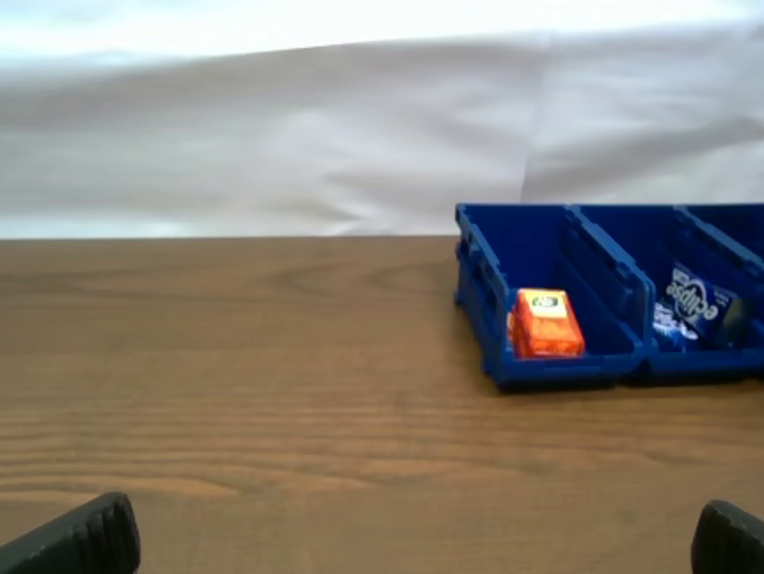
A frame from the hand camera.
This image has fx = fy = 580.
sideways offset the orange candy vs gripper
8 cm right
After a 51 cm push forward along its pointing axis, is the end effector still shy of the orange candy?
nope
